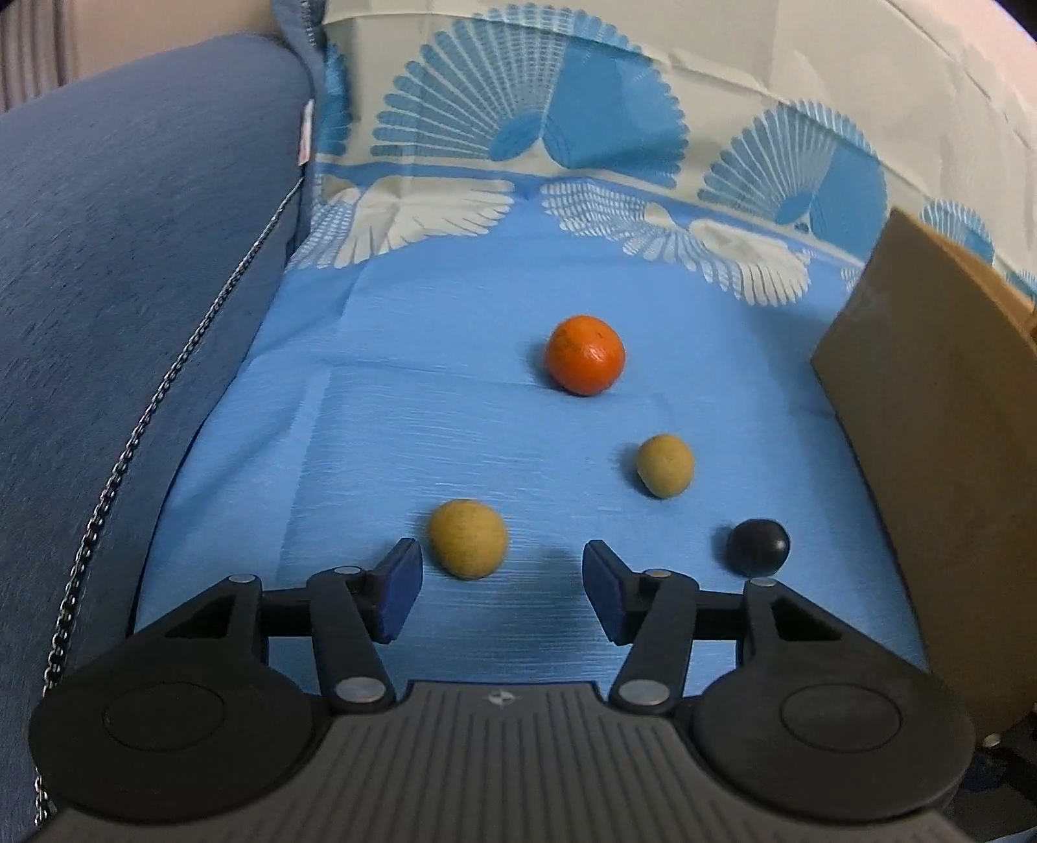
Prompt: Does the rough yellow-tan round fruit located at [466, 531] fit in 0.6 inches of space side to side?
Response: No.

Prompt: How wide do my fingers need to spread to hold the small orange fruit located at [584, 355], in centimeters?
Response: Approximately 3.8 centimeters.

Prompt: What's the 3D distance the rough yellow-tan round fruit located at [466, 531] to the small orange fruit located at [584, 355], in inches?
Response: Looks like 4.2 inches.

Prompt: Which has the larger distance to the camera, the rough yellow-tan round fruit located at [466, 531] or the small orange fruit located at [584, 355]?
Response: I think the small orange fruit.

